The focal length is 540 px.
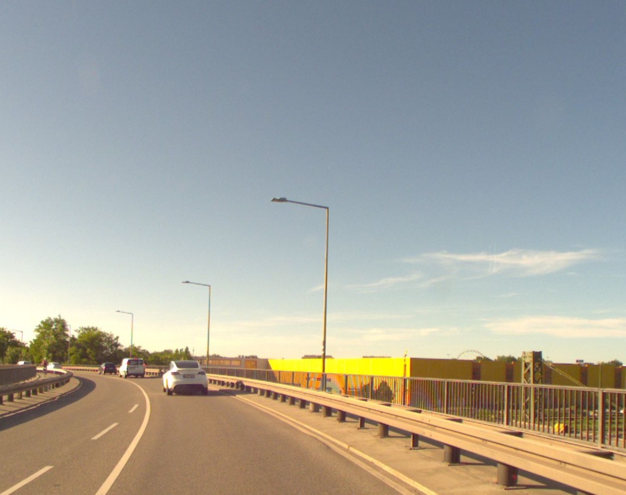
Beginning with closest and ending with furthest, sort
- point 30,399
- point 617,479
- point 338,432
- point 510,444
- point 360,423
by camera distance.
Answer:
1. point 617,479
2. point 510,444
3. point 338,432
4. point 360,423
5. point 30,399

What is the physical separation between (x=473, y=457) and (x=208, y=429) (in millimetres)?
5839

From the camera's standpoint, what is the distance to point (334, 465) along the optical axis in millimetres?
7360

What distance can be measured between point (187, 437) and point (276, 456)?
8.74 feet

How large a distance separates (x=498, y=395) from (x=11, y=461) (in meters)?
9.29

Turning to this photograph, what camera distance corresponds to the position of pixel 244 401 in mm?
19473

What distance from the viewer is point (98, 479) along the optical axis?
6.12 metres

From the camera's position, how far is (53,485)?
5673 mm

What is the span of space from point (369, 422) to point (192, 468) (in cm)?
559

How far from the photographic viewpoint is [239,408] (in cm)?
1640

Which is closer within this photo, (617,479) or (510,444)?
(617,479)

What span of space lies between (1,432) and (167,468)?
627cm

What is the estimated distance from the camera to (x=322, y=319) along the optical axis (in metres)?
24.4

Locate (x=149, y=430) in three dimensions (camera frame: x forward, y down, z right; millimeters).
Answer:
(10937, 3907, -3588)

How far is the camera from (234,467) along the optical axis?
22.9 feet

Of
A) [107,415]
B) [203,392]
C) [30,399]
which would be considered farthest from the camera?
[203,392]

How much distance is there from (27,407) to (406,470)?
49.8 feet

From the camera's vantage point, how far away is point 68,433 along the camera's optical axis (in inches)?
414

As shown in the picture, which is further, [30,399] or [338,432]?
[30,399]

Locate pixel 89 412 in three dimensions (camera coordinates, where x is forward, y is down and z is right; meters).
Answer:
(15.14, 4.91, -6.86)

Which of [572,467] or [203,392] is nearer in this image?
[572,467]

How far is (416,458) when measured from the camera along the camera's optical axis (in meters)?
7.39

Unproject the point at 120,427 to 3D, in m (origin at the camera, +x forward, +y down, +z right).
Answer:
(11.55, 4.07, -4.49)
